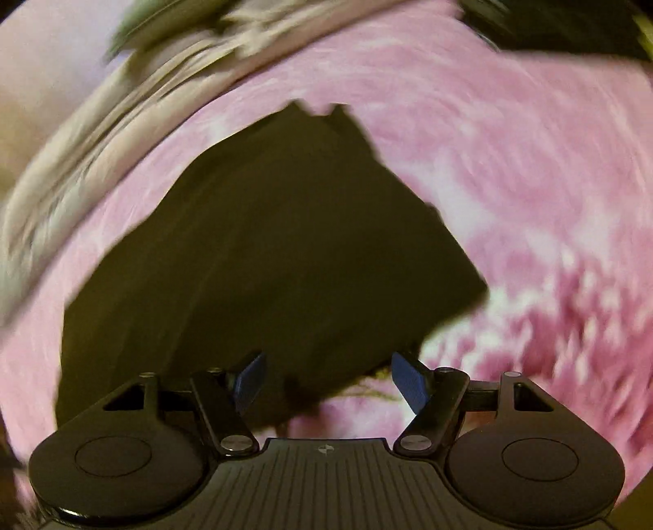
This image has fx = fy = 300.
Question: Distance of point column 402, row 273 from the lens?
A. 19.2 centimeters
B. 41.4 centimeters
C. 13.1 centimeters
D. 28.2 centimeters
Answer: A. 19.2 centimeters

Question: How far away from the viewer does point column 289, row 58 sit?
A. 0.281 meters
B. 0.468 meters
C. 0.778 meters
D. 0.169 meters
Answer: B. 0.468 meters

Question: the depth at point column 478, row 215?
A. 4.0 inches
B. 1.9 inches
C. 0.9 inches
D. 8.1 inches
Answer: D. 8.1 inches

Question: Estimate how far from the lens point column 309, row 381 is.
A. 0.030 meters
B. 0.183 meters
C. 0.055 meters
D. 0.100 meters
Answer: B. 0.183 meters

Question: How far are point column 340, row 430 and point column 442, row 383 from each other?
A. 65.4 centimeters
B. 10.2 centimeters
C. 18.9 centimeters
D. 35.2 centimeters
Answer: B. 10.2 centimeters

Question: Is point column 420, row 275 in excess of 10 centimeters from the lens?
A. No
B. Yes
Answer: B. Yes

